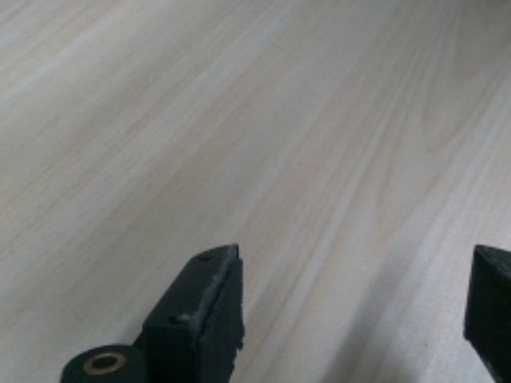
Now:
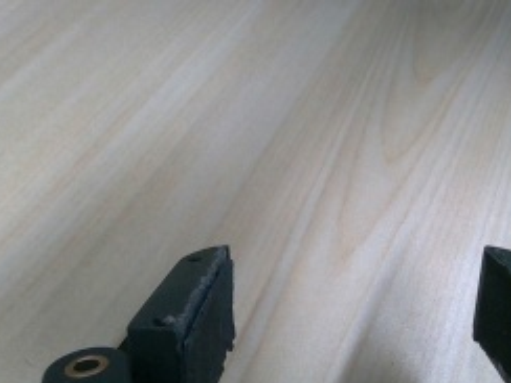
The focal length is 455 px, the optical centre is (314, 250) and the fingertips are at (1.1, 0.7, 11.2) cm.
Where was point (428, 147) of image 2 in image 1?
[468, 139]
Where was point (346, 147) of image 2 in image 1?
[388, 134]
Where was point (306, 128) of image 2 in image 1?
[350, 113]
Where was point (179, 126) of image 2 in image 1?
[227, 104]
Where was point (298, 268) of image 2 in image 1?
[337, 249]
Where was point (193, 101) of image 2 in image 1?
[242, 80]
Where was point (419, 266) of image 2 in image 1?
[455, 254]
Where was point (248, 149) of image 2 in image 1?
[293, 130]
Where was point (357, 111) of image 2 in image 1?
[399, 100]
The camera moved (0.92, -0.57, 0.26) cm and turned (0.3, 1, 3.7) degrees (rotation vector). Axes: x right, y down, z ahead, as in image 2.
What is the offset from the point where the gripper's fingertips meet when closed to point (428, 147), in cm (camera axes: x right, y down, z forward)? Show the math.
Same point in image 1: (468, 139)
Lens distortion: small
Corrected for the turn = (468, 139) rotated by (-0.3, -1, -3.7) degrees = (452, 133)
Disparity in x = 452 - 428 = 24 px
Pixels from centre = 452 - 314 = 138 px
Depth = (focal length · move right - pixels from centre · move ahead) / disparity = (455 · 0.92 - 138 · 0.26) / 24 = (418.6 - 35.88) / 24 = 382.72 / 24 = 15.9 cm
Right of the camera = (x - centre x) · depth / focal length = (428 - 314) · 15.9 / 455 = 4.0 cm
Down from the camera = (y - centre y) · depth / focal length = (147 - 250) · 15.9 / 455 = -3.6 cm
Offset = (right, down, depth) - fingertips = (4.0, -3.6, 15.9) - (1.1, 0.7, 11.2) = (2.9, -4.3, 4.7) cm
Between the fingers? no
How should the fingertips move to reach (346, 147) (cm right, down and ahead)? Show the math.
Same point in image 1: (388, 134)
Lens distortion: small
Corrected for the turn = (388, 134) rotated by (-0.3, -1, -3.7) degrees = (372, 133)
Disparity in x = 372 - 346 = 26 px
Pixels from centre = 372 - 314 = 58 px
Depth = (focal length · move right - pixels from centre · move ahead) / disparity = (455 · 0.92 - 58 · 0.26) / 26 = (418.6 - 15.08) / 26 = 403.52 / 26 = 15.5 cm
Right of the camera = (x - centre x) · depth / focal length = (346 - 314) · 15.5 / 455 = 1.1 cm
Down from the camera = (y - centre y) · depth / focal length = (147 - 250) · 15.5 / 455 = -3.5 cm
Offset = (right, down, depth) - fingertips = (1.1, -3.5, 15.5) - (1.1, 0.7, 11.2) = (0.0, -4.2, 4.3) cm
Between the fingers? no
